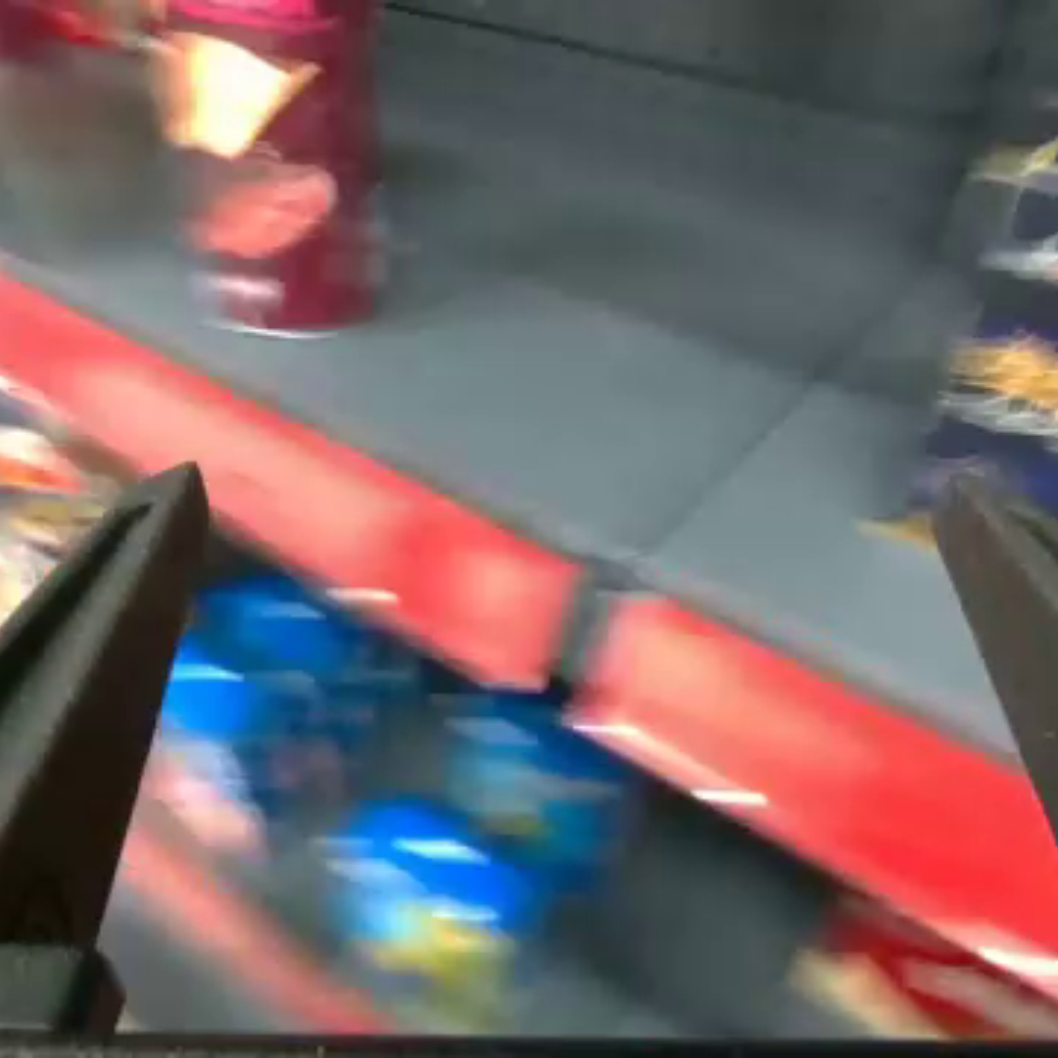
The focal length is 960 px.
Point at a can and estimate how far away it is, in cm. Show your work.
Position in the image: (268, 113)
Opposite edges: (186, 167), (377, 167)
Apparent span = 377 - 186 = 191 px
Actual span ≈ 6.6 cm
Distance from the camera = focal length · actual span / apparent span = 960 · 6.6 / 191 = 33.2 cm
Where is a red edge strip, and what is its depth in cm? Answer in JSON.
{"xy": [471, 589], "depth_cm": 30.4}
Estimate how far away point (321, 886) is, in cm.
64.9
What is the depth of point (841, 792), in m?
0.253
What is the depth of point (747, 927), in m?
0.630
